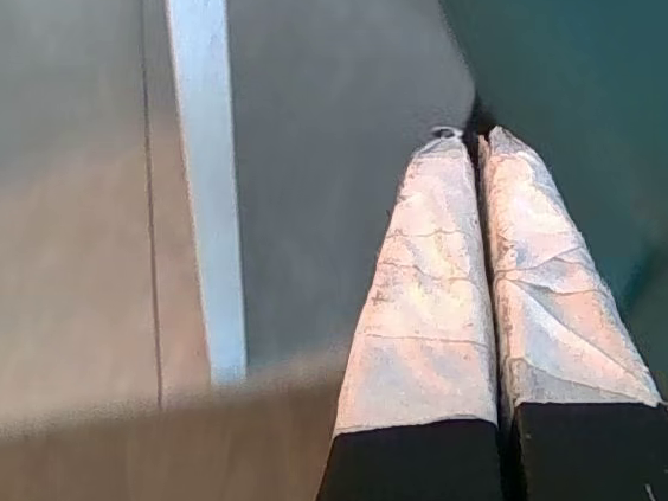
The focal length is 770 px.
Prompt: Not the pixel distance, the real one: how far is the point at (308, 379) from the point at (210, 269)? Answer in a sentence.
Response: A string stretched from the point at (308, 379) to the point at (210, 269) would measure 22.3 cm.

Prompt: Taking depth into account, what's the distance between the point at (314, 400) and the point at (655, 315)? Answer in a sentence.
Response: The point at (314, 400) and the point at (655, 315) sit about 65.6 cm from each other.

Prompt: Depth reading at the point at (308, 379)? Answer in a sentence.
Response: The point at (308, 379) has a depth from the camera of 93.3 cm.

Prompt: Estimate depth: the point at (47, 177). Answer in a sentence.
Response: The distance from the camera to the point at (47, 177) is 113.0 cm.

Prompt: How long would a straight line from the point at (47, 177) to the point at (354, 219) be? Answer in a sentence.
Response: A straight line from the point at (47, 177) to the point at (354, 219) would be 44.2 cm long.

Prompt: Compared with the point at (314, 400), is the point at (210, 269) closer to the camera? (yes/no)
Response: yes

